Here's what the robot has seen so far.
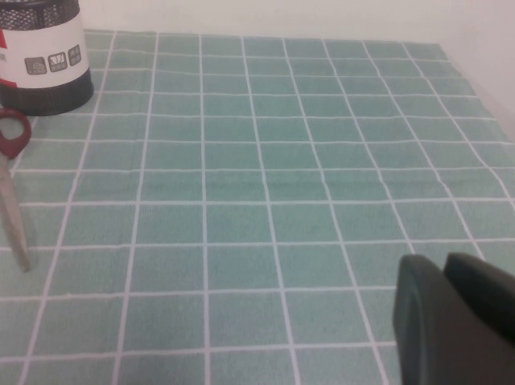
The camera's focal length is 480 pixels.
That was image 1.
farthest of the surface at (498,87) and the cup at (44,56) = surface at (498,87)
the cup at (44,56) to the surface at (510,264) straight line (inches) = 15.2
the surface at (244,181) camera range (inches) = 15.1
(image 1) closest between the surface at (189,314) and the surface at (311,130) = surface at (189,314)
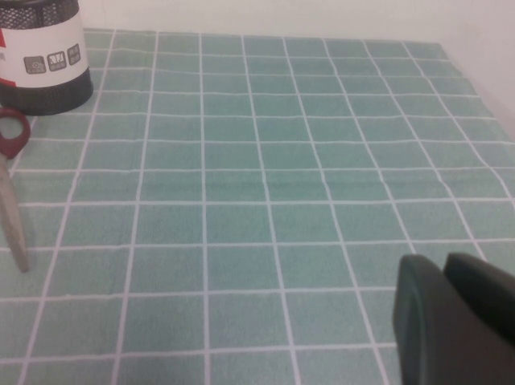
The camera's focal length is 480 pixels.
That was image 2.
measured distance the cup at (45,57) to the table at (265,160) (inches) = 7.7
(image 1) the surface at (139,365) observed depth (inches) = 10.5
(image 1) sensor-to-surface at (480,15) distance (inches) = 22.7
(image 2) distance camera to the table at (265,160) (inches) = 15.9
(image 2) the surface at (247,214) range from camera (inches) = 14.1
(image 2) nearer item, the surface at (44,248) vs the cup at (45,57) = surface at (44,248)
